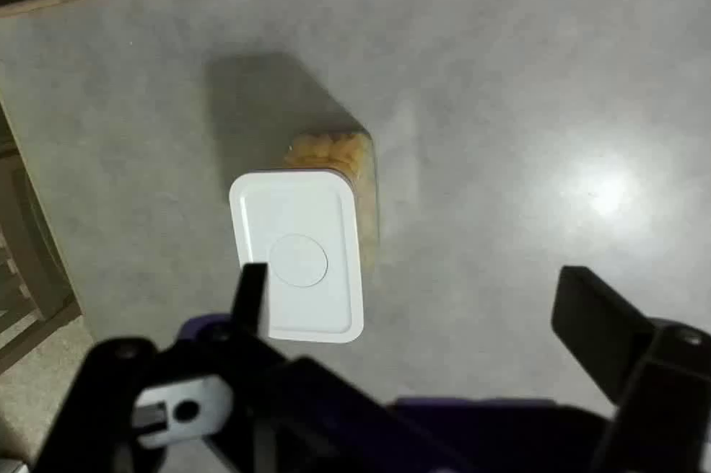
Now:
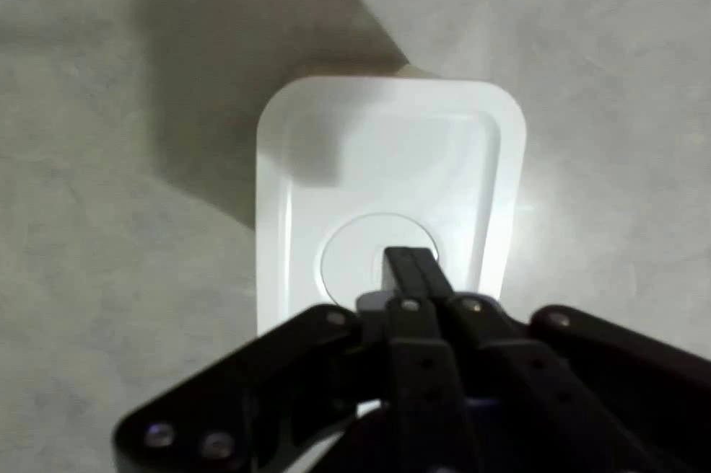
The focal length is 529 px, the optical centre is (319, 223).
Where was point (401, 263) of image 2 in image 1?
on the gripper
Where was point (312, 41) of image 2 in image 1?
[303, 121]
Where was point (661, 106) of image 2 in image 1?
[545, 146]
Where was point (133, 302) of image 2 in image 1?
[220, 278]
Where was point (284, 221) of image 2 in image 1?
[248, 239]
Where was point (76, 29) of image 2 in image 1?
[176, 125]
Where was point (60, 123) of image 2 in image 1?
[172, 176]
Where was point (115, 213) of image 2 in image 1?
[205, 225]
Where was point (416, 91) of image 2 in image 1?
[298, 177]
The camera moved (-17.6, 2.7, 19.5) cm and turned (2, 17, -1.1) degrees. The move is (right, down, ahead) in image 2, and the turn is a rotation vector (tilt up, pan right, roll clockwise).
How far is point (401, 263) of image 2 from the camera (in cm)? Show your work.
Same point in image 1: it moves with the camera, so can't triangulate
Depth: about 15.3 cm
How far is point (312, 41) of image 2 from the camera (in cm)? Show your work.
Same point in image 1: (303, 121)
Lens distortion: small
Corrected for the turn = (303, 121) rotated by (-2, -17, 1.1) degrees = (142, 133)
Disparity in x = 142 - 312 = -170 px
Pixels from centre = 142 - 319 = -177 px
Depth = (focal length * move right - pixels from centre * move ahead) / disparity = (529 * (-17.6) - (-177) * 19.5) / (-170) = (-9310.4 - (-3451.5)) / (-170) = -5858.9 / (-170) = 34.5 cm
